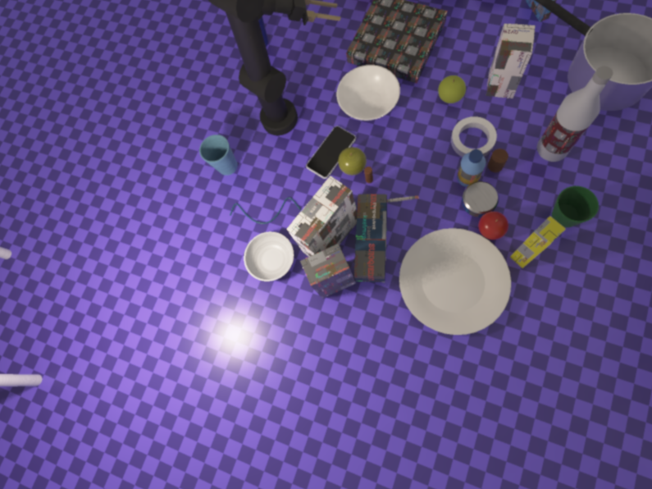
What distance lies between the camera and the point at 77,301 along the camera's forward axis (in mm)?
1231

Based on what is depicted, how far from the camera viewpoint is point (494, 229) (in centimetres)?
106.8

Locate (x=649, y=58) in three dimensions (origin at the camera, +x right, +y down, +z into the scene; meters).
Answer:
(0.820, -0.470, 1.159)

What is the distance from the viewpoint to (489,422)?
3.308 ft

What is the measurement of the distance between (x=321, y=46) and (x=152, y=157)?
59.3cm

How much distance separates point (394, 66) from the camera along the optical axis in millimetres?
1246

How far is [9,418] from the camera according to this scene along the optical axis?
1.167 m

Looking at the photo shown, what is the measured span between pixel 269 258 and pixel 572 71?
913 millimetres

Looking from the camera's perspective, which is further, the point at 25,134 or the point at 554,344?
the point at 25,134

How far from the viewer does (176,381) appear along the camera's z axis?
1.133 metres

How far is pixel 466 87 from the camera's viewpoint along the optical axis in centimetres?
124.5

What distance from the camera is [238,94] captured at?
4.408 feet

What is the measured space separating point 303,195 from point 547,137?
2.018 ft

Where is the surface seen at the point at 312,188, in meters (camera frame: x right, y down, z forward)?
(-0.037, -0.151, 1.226)

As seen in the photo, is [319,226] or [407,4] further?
[407,4]

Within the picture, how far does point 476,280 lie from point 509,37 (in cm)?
57.0

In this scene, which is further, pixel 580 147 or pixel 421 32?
pixel 421 32
